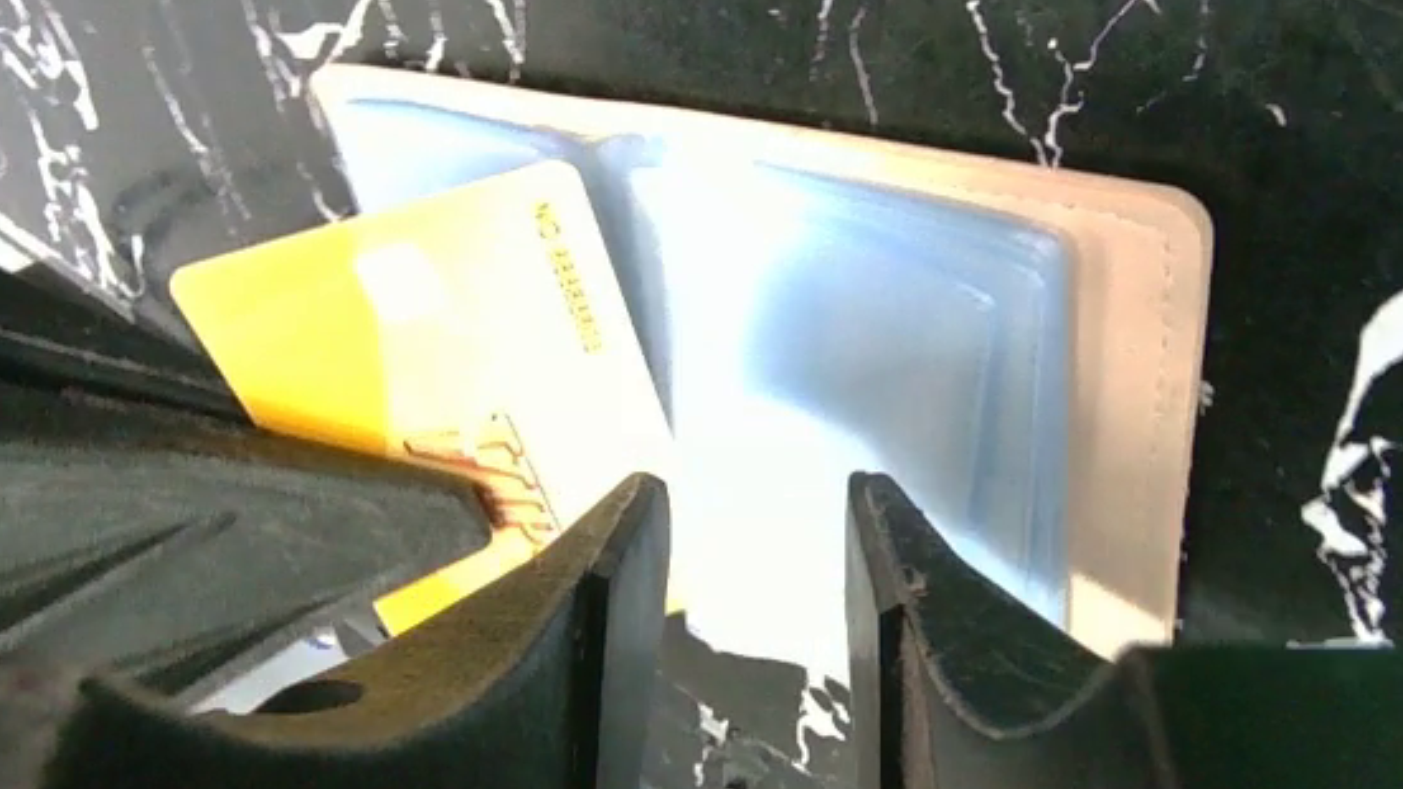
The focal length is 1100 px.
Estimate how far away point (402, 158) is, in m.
0.185
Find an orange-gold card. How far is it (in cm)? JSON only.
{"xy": [419, 341], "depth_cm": 15.1}
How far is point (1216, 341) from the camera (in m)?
0.124
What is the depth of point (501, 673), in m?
0.079
